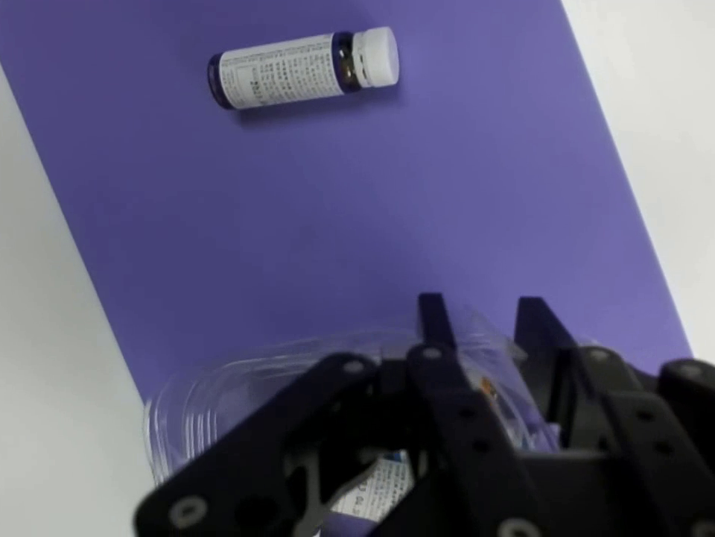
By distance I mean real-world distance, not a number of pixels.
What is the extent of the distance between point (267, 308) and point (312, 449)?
0.574 feet

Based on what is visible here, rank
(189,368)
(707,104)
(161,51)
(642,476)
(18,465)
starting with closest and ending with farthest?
(642,476)
(707,104)
(161,51)
(189,368)
(18,465)

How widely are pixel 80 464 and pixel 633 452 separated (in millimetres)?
325

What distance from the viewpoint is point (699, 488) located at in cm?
7.5

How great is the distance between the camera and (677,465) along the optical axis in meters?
0.082

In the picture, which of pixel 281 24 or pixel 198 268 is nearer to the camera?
pixel 281 24

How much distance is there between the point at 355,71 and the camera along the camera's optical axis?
0.721ft

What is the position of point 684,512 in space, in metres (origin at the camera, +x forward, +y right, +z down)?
(0.071, 0.044, 0.033)

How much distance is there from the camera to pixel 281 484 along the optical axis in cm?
9.0

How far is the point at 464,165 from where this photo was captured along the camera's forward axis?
0.233 meters

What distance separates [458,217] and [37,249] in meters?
0.232

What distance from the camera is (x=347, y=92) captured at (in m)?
0.230

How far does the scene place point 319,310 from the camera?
263 millimetres

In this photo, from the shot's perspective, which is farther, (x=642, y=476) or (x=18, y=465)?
(x=18, y=465)

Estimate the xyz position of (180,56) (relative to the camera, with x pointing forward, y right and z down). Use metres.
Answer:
(0.266, -0.084, -0.101)

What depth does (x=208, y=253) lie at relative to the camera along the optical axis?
0.277 meters

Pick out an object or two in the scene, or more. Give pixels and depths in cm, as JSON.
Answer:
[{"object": "lone bottle", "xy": [287, 74], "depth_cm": 22.5}]

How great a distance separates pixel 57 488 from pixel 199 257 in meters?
0.176
